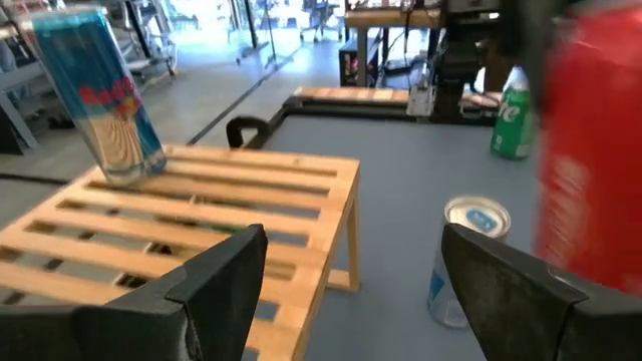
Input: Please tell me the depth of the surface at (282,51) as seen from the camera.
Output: 4.67 m
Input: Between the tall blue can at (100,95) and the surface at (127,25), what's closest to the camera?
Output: the tall blue can at (100,95)
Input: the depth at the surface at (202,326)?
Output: 0.06 m
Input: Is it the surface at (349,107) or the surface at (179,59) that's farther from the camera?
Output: the surface at (179,59)
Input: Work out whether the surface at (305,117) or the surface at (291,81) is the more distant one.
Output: the surface at (291,81)
